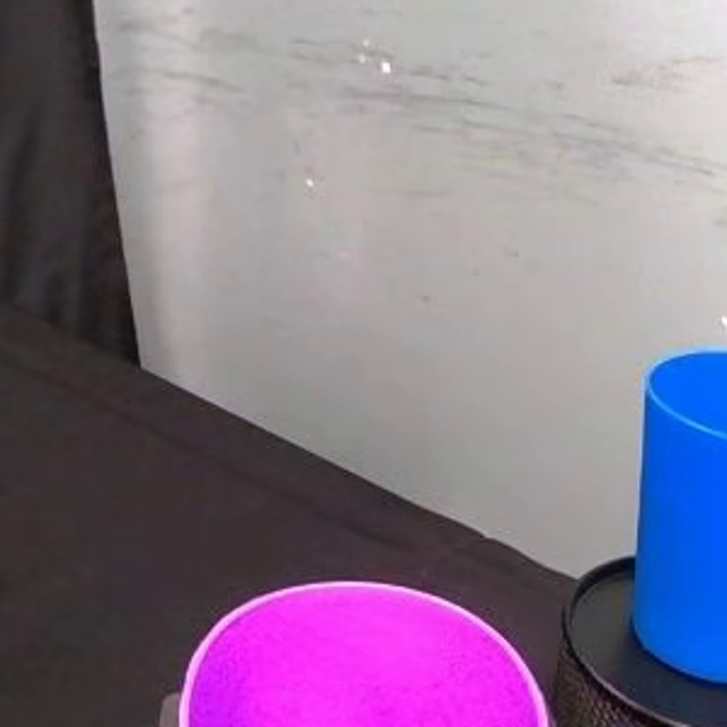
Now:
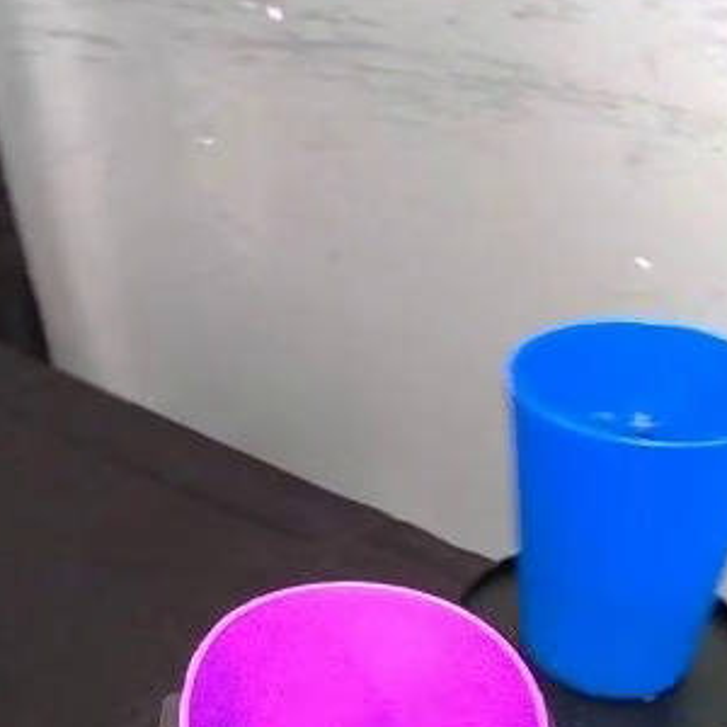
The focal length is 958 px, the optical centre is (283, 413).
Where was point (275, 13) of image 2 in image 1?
[386, 67]
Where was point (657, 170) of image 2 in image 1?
out of view
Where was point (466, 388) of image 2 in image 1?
[544, 432]
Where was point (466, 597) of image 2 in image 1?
[579, 590]
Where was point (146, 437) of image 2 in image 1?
[253, 449]
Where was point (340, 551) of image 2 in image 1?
[437, 562]
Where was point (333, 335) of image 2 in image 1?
[416, 373]
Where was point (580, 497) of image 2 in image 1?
[702, 495]
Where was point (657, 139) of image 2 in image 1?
out of view
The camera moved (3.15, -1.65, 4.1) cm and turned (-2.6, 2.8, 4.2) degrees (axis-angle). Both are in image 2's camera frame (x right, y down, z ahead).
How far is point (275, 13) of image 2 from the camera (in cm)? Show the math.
Same point in image 1: (386, 67)
Lens distortion: small
Corrected for the turn = (386, 67) rotated by (2.6, -2.8, -4.2) degrees = (313, 13)
Shift in x = 313 - 275 = 38 px
Pixels from centre = 313 - 283 = 30 px
Depth = (focal length * move right - pixels from centre * move ahead) / shift = (958 * 3.15 - 30 * 4.1) / 38 = (3017.7 - 123) / 38 = 2894.7 / 38 = 76.2 cm
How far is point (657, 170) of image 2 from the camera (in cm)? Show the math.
Same point in image 1: out of view, so can't triangulate
Estimated depth ~ 61.3 cm
